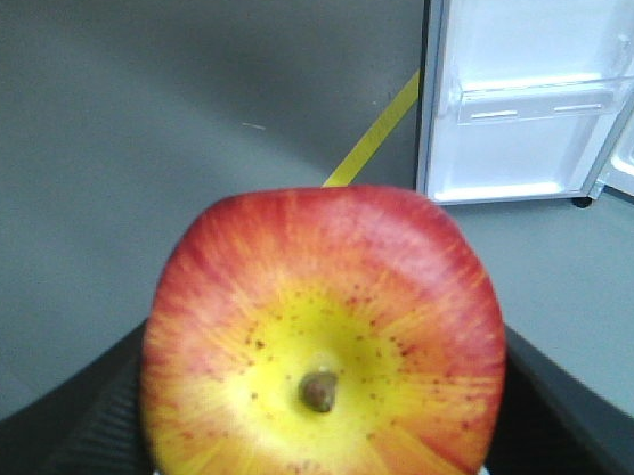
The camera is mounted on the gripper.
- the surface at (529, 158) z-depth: 44.6 inches
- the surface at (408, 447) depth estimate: 3.7 inches
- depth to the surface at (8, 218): 57.7 inches
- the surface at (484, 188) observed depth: 47.9 inches
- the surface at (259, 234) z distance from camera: 4.4 inches
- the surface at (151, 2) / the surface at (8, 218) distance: 34.5 inches
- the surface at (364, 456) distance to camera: 3.6 inches
